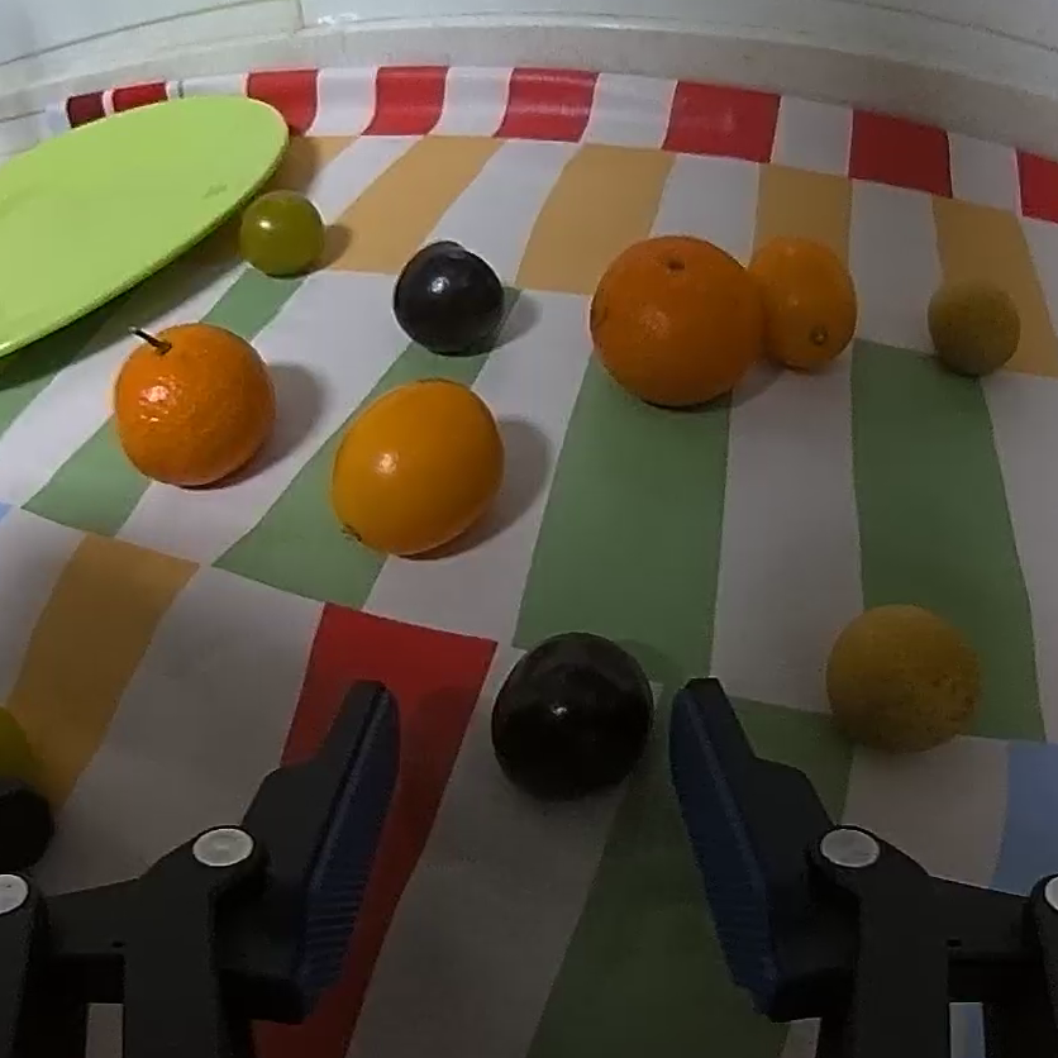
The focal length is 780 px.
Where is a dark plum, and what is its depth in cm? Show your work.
Pixel: (571, 715)
Endpoints: (490, 716), (652, 716)
Apparent size = 652 - 490 = 162 px
Physical size ≈ 2.6 cm
Distance from the camera = focal length · physical size / apparent size = 780 · 2.6 / 162 = 12.5 cm
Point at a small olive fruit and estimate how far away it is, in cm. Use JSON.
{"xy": [973, 329], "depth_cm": 18.2}
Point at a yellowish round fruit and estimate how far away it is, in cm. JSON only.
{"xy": [904, 677], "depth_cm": 11.6}
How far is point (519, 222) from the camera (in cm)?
25.4
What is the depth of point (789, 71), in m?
0.279
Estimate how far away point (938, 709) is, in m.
0.114
